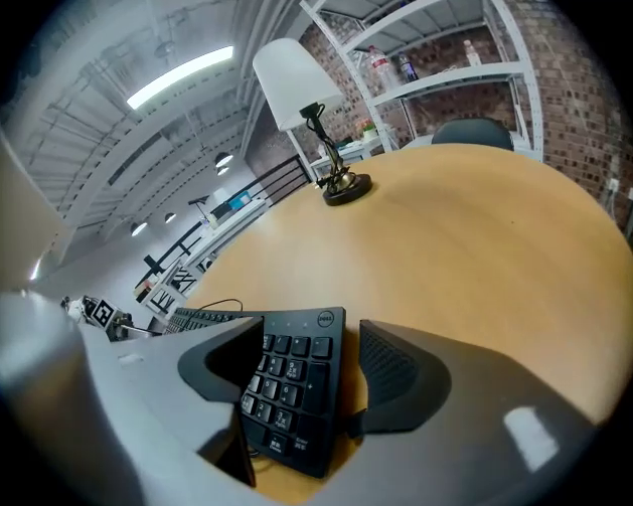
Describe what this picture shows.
A gripper is positioned around a black keyboard on a light wooden table with a lamp, in a room with brick walls and white metal shelving.
Compare the depth of point [224, 124] and point [368, 194]; which is closer to the camera? Answer in a sentence.
Comparing point [224, 124] with point [368, 194], the nearer to the camera is point [368, 194].
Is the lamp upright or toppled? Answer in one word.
Upright
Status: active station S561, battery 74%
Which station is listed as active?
The active station is S561.
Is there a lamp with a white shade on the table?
Yes, a lamp with a white shade is standing on the table.
The keyboard located at [294, 381] or point [317, 281]: which one is nearer the camera? Answer in a sentence.
Comparing the keyboard located at [294, 381] with point [317, 281], the nearer to the camera is the keyboard located at [294, 381].
